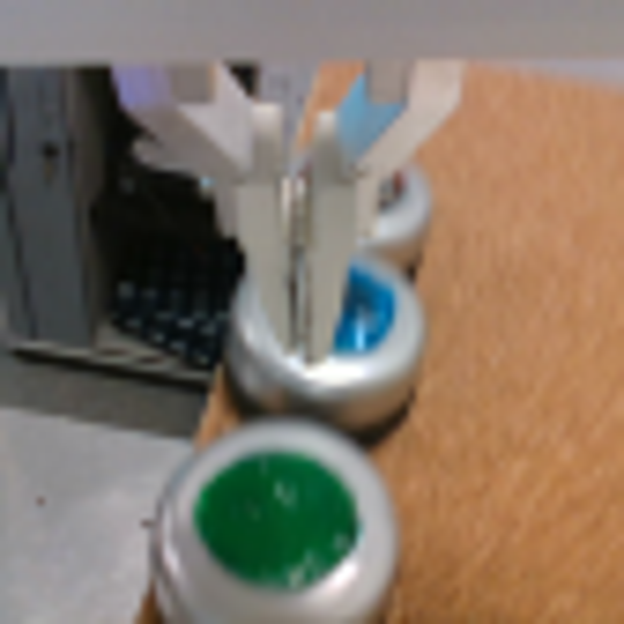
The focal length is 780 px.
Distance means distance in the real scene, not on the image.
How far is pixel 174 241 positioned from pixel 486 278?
1839mm

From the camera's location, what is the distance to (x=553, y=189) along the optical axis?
1.334 feet

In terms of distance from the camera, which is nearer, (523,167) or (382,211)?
(382,211)

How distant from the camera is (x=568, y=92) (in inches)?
19.05

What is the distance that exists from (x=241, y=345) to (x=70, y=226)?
1.522 metres

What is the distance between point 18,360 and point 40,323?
0.570ft

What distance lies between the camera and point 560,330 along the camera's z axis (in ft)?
1.089

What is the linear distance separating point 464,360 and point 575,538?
3.18 inches

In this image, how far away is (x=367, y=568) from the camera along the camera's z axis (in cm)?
20.8

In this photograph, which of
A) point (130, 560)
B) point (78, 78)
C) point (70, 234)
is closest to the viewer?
point (130, 560)

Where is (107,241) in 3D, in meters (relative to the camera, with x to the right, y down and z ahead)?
(-0.510, -0.173, 1.885)

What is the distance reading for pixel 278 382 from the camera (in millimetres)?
253

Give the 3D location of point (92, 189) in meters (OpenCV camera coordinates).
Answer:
(-0.493, -0.270, 1.708)

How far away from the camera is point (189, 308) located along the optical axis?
1.967m

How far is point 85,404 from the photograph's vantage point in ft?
6.289

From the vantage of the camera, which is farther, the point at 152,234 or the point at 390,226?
the point at 152,234

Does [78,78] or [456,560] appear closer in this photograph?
[456,560]

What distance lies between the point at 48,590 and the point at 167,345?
4.249 ft

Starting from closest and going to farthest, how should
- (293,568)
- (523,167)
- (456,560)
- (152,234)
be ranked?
(293,568), (456,560), (523,167), (152,234)

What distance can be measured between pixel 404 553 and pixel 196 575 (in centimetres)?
7.8

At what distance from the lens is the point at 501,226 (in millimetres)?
379

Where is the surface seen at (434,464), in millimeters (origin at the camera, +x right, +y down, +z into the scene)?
(41, 54, 277)

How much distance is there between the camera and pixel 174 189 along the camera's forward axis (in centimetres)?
177.3
